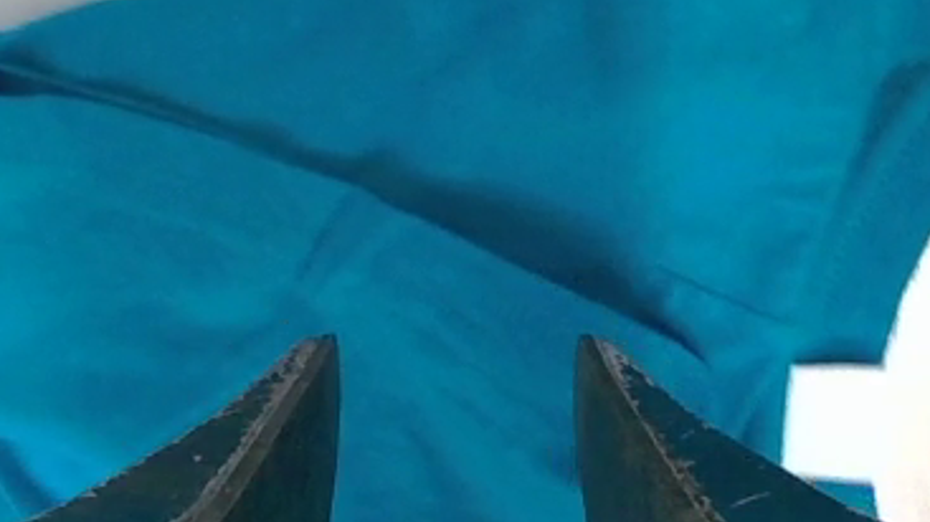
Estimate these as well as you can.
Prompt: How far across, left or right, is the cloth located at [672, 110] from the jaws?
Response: right 4 cm

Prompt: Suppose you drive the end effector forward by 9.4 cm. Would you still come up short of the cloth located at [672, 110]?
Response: no

